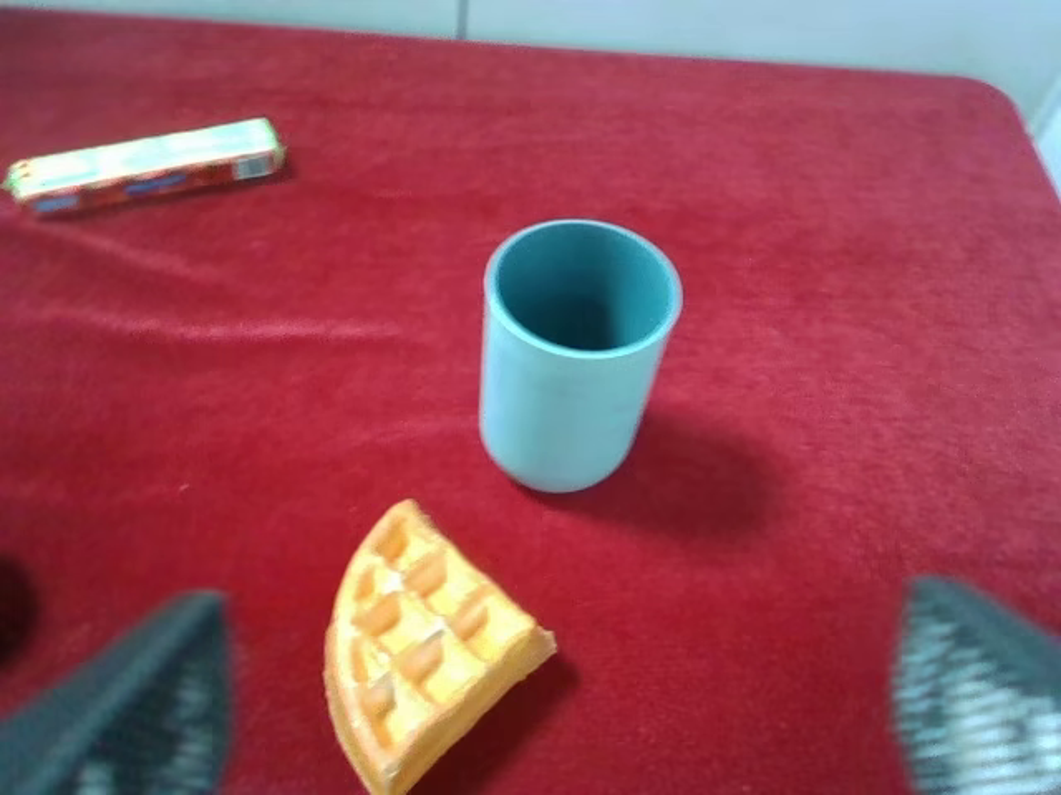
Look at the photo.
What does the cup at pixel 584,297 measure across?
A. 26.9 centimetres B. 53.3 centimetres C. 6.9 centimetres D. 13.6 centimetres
C.
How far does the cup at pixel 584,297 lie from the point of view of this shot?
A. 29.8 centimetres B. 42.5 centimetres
B.
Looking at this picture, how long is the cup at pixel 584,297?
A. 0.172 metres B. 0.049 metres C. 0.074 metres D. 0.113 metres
D.
